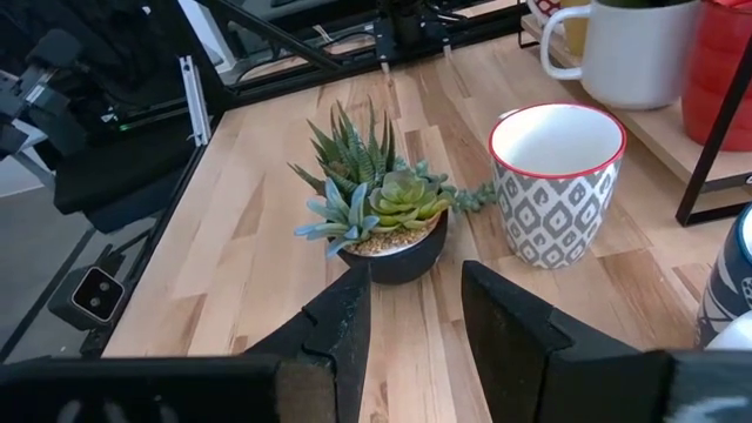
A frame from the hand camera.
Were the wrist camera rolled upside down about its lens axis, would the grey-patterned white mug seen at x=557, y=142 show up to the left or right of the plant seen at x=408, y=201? Left.
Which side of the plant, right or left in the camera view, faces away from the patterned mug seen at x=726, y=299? Left.
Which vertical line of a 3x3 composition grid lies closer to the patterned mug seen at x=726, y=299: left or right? Right.
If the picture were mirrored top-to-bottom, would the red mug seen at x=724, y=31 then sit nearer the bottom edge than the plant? Yes.
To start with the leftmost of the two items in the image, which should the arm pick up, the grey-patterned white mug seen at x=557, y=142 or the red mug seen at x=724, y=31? The grey-patterned white mug.
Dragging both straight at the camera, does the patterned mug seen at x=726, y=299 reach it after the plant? No.
